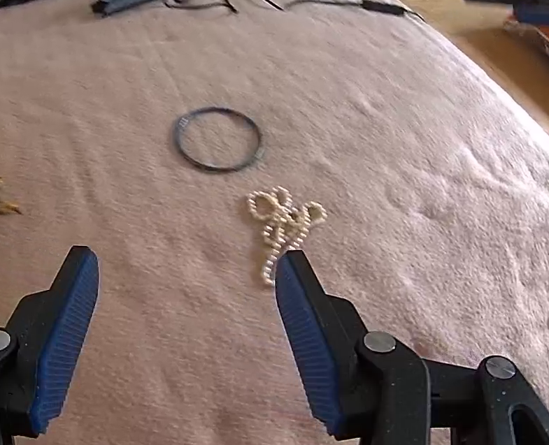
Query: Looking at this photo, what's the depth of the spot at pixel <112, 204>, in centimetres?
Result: 27.7 centimetres.
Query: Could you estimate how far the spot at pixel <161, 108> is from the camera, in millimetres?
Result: 341 millimetres.
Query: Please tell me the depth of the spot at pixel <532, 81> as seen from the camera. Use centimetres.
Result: 131.5 centimetres.
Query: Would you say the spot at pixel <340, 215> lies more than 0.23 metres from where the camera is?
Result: Yes.
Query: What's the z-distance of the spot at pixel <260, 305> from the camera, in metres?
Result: 0.263 metres.
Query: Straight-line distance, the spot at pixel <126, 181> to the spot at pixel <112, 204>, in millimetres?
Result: 22 millimetres.
